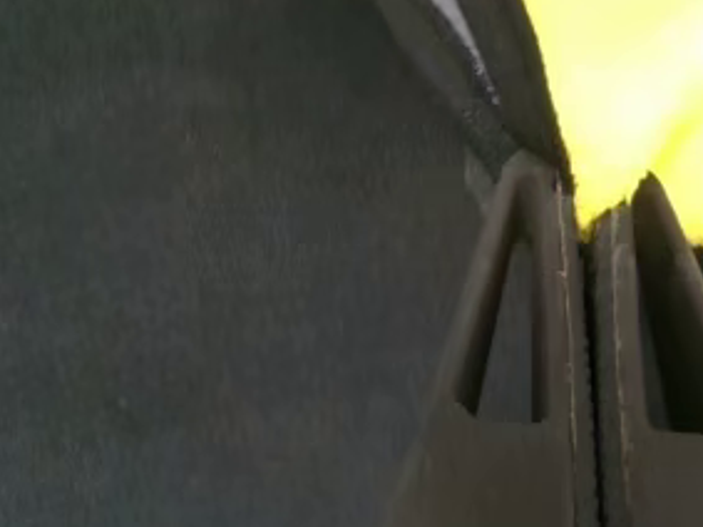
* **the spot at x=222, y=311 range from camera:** 10.8 inches.
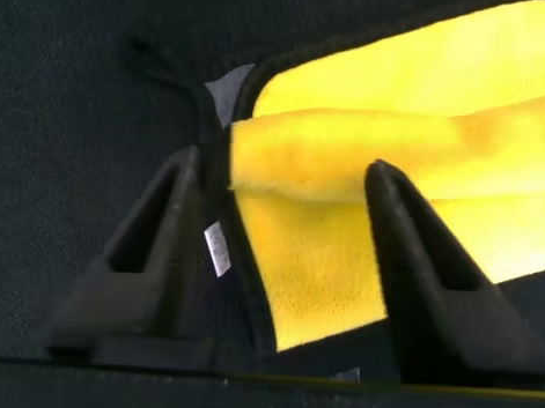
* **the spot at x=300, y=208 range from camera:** 7.3 inches.
